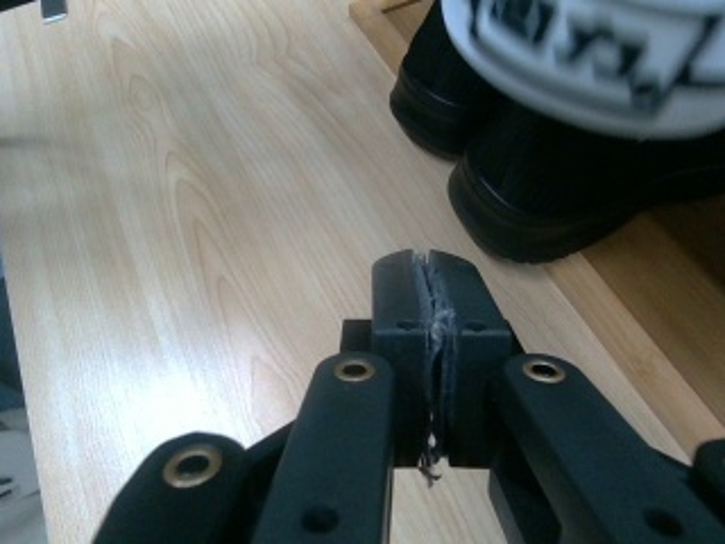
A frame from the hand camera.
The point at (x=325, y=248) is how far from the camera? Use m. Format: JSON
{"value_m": 0.314}

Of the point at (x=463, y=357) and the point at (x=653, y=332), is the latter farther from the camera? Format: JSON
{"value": true}

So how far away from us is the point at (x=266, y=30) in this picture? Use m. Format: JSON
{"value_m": 0.420}

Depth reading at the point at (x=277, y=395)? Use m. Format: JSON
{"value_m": 0.272}

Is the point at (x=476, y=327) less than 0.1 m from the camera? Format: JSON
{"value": true}

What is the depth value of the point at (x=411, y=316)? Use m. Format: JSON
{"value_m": 0.086}

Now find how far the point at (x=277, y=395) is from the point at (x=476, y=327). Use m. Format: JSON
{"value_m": 0.210}

